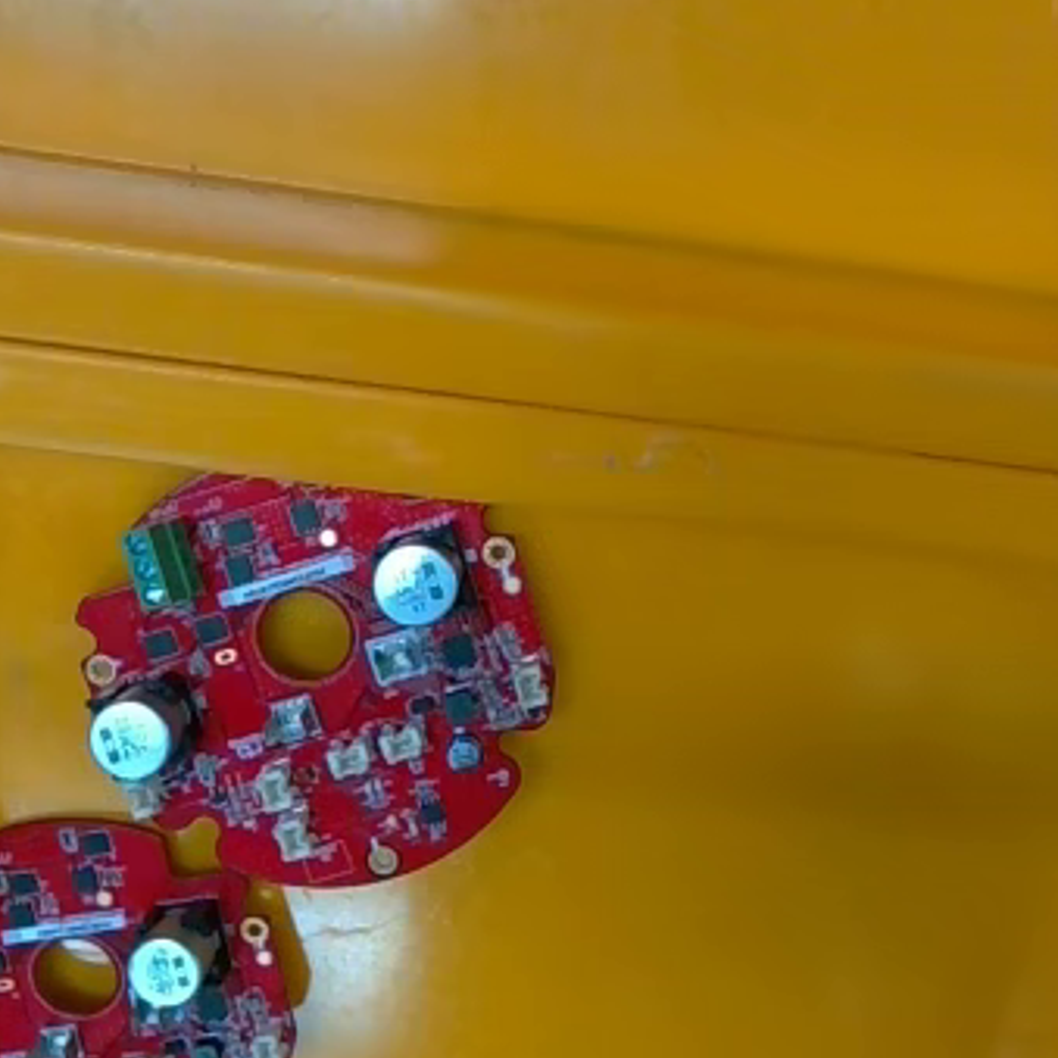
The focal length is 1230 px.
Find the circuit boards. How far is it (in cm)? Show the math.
Position in the image: (316, 675)
Edges: (89, 658), (548, 713)
Size in the image = √((548 − 89)² + (713 − 658)²) = 462 px
Actual size ≈ 9.4 cm
Depth = focal length × actual size ÷ size in the image = 1230 × 9.4 ÷ 462 = 25.0 cm
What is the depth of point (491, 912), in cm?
27.9
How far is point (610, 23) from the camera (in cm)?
21.5
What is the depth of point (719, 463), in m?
0.178
